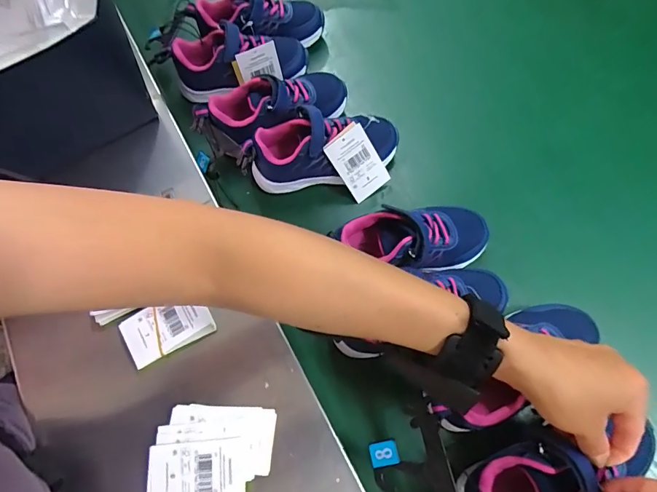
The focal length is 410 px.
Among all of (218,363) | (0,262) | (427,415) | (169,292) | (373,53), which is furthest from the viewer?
(218,363)

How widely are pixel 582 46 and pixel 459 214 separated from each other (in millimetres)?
390

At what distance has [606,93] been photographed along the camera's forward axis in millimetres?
588

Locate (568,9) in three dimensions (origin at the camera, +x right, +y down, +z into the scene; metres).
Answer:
(0.359, -0.355, 0.609)

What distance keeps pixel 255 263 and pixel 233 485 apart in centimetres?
21.6

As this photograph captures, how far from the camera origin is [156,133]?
1.695 ft

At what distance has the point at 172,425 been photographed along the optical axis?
35.1 centimetres

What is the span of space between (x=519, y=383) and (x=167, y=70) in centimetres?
51.6

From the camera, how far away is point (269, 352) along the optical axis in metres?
0.630

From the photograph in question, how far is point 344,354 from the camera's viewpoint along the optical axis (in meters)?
0.400

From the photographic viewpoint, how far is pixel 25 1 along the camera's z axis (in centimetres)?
38.9

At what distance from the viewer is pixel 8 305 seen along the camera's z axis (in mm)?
176

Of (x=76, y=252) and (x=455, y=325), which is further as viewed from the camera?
(x=455, y=325)

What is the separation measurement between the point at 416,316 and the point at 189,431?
23.0 centimetres

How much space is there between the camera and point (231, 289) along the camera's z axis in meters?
0.236

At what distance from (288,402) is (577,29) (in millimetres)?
769

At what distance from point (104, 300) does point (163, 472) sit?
0.207 meters

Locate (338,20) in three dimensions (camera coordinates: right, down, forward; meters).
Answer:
(0.014, -0.322, 0.581)

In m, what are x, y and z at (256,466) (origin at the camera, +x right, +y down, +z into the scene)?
(-0.060, 0.185, 0.341)

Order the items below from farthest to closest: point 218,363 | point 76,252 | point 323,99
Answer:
point 218,363 > point 323,99 > point 76,252

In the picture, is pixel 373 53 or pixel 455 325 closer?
pixel 455 325

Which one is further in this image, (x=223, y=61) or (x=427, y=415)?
(x=223, y=61)

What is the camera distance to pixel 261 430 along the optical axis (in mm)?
353
